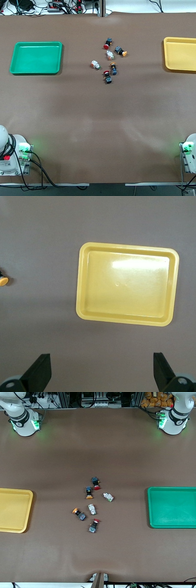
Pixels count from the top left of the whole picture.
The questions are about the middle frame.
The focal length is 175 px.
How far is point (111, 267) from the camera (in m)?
0.610
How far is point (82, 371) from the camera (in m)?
0.648
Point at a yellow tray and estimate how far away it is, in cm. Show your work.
Position in the image: (126, 285)
Endpoints: (77, 279), (175, 288)
Apparent size = sqrt((175 - 77)^2 + (288 - 279)^2) = 98 px
Physical size ≈ 33.1 cm
Distance from the camera = focal length * physical size / apparent size = 175 * 33.1 / 98 = 59.1 cm
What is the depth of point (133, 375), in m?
0.639
